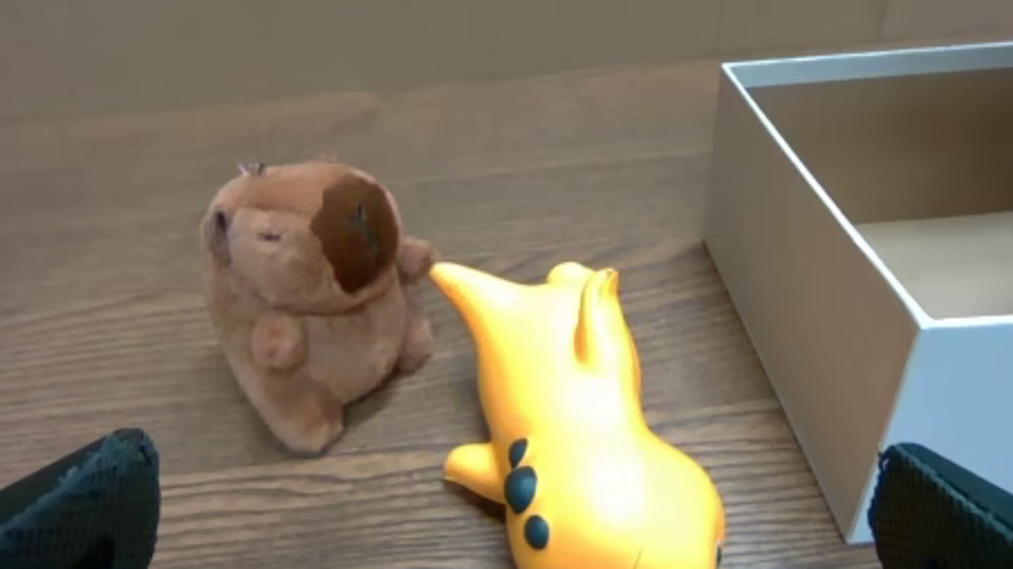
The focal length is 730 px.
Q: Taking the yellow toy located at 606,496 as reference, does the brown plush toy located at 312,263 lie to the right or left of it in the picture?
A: Left
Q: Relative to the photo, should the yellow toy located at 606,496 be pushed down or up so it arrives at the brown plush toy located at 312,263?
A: Up
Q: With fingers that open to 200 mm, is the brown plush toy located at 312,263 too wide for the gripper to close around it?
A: No
